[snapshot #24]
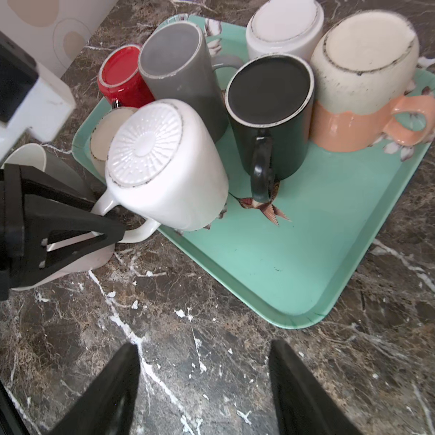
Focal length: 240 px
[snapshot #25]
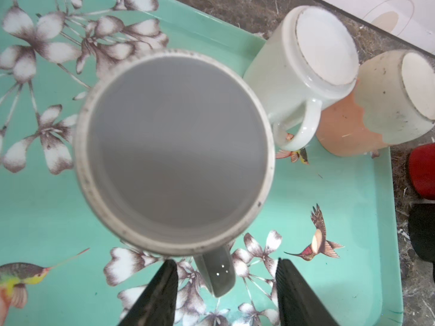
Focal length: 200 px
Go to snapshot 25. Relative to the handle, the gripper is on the left.
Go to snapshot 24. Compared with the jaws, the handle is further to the left in the image.
